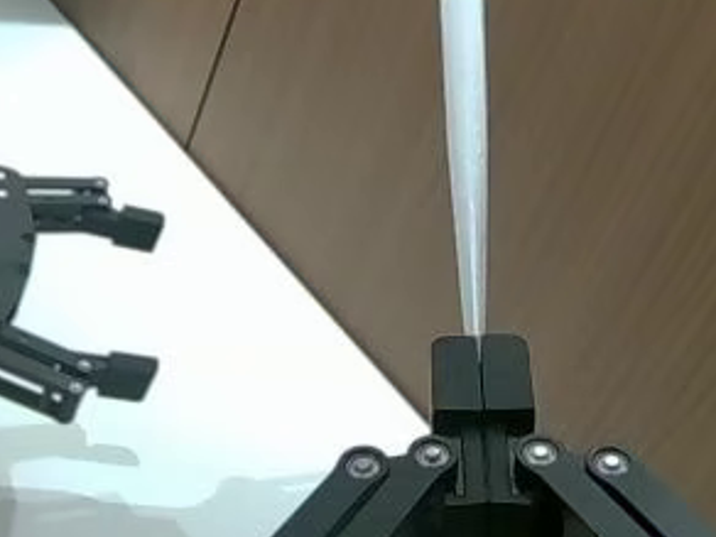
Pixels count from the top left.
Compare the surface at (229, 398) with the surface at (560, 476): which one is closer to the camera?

the surface at (560, 476)

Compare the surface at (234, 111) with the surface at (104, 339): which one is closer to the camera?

the surface at (104, 339)

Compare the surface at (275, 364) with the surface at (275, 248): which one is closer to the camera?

the surface at (275, 364)

